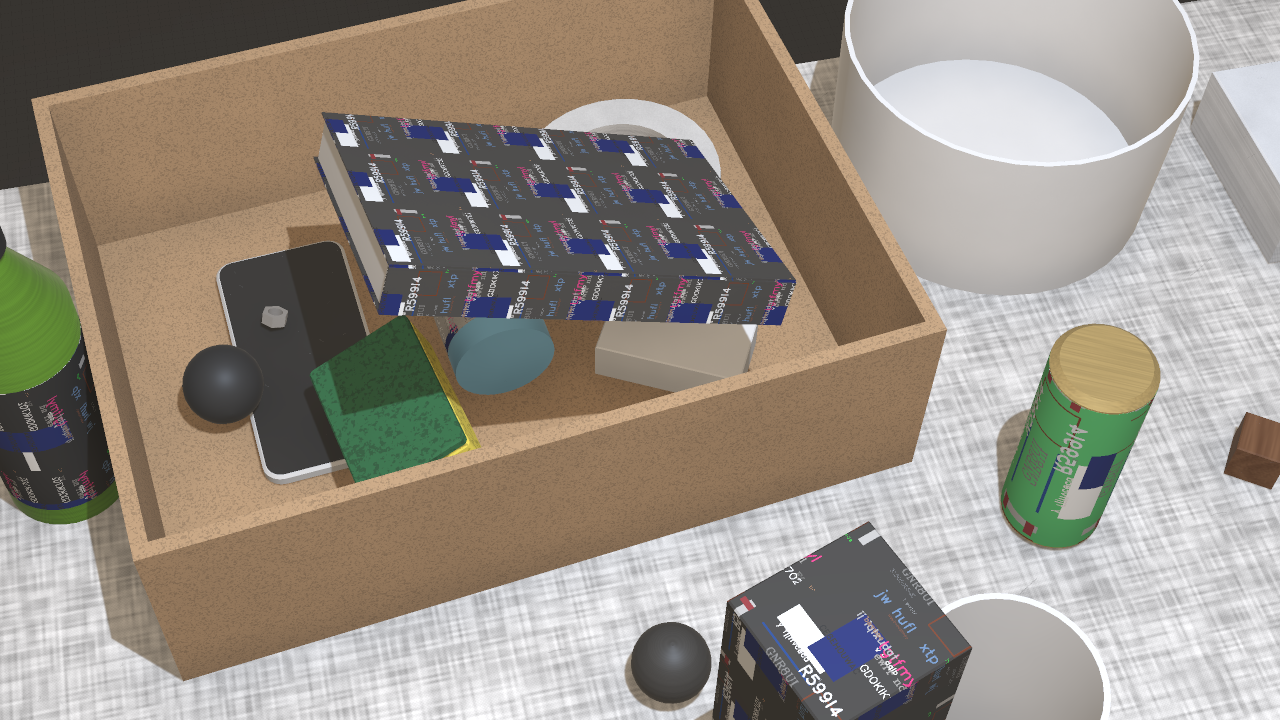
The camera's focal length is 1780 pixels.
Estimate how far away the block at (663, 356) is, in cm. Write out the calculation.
Real span ≈ 8.5 cm
Opposite edges: (595, 355), (750, 359)
Apparent span = √((750 - 595)² + (359 - 355)²) = 155 px
Depth = focal length · real span / apparent span = 1780 · 8.5 / 155 = 97.6 cm
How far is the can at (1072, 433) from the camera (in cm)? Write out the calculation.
Real span ≈ 5.1 cm
Opposite edges: (1029, 414), (1126, 457)
Apparent span = √((1126 - 1029)² + (457 - 414)²) = 106 px
Depth = focal length · real span / apparent span = 1780 · 5.1 / 106 = 85.6 cm
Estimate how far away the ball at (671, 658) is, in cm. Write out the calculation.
Real span ≈ 3.9 cm
Opposite edges: (671, 622), (671, 703)
Apparent span = 703 - 622 = 81 px
Depth = focal length · real span / apparent span = 1780 · 3.9 / 81 = 85.7 cm
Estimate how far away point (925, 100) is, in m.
1.13
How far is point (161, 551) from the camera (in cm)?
79.6
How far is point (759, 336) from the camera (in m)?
1.02
